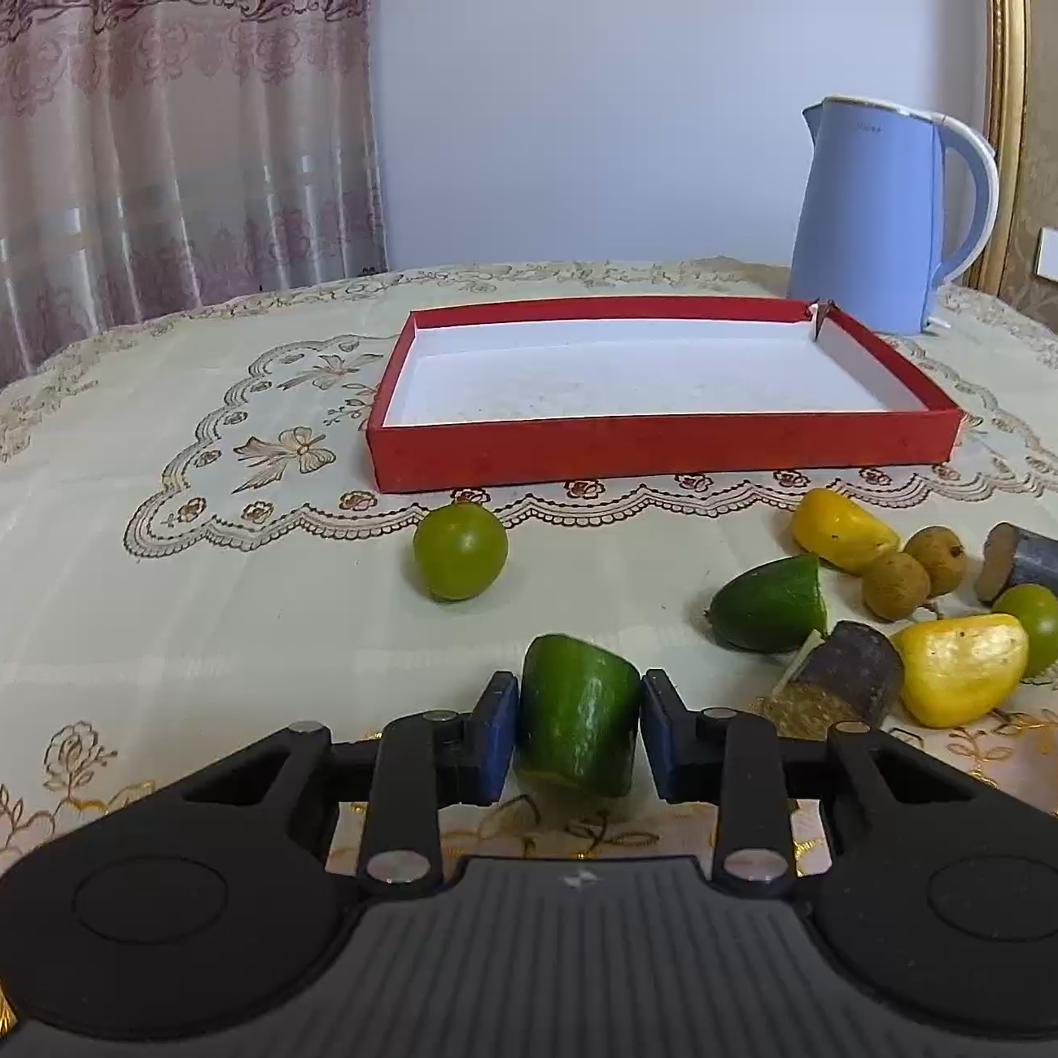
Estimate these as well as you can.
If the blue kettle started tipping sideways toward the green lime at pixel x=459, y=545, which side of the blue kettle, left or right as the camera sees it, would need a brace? left
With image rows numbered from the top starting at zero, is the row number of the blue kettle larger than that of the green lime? no
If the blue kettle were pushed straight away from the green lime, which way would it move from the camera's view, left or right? right
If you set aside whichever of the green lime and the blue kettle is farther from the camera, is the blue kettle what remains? no
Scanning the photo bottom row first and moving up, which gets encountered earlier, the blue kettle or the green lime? the green lime
